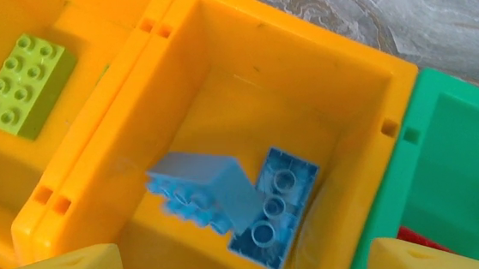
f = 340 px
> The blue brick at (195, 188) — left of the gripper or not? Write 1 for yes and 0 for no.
1
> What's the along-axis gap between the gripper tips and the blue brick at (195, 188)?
5.8 centimeters
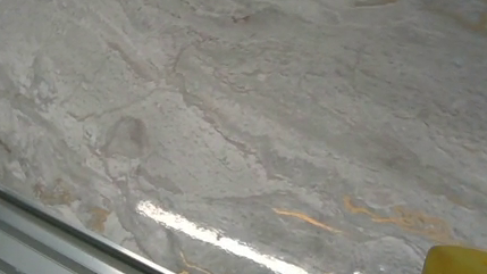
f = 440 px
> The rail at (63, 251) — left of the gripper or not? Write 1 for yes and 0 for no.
1
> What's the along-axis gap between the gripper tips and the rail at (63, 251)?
18.0 centimeters
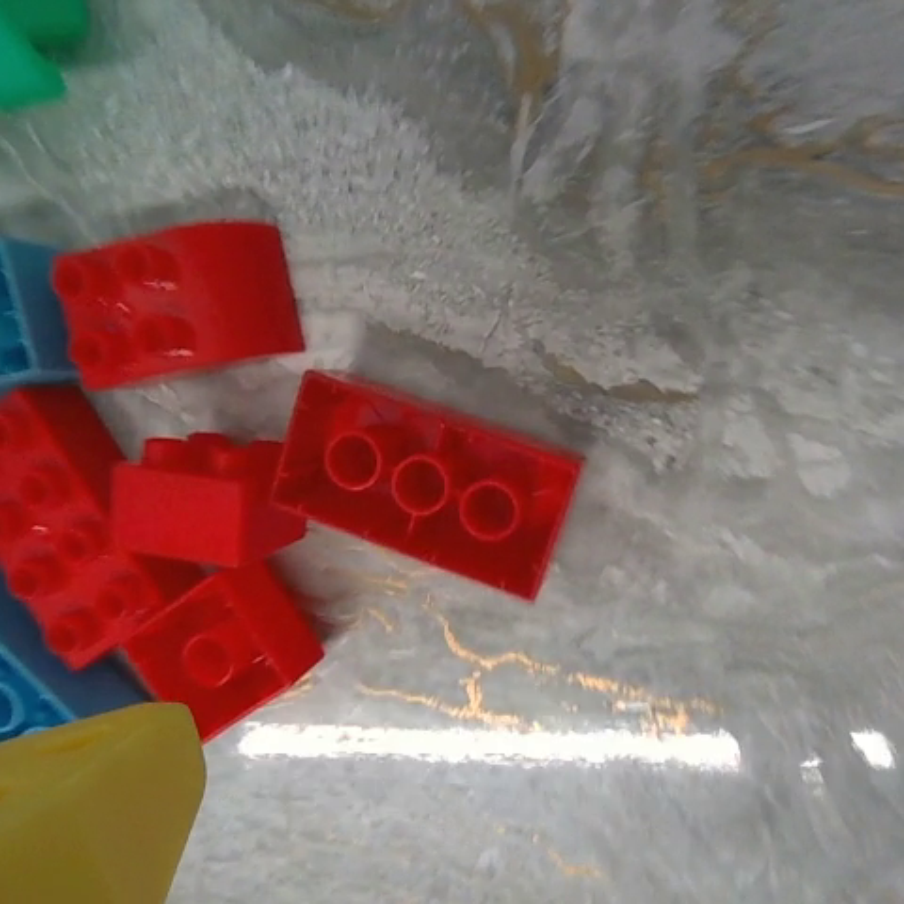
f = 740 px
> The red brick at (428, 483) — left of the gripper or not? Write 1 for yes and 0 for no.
1
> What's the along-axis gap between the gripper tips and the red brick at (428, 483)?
7.7 centimeters
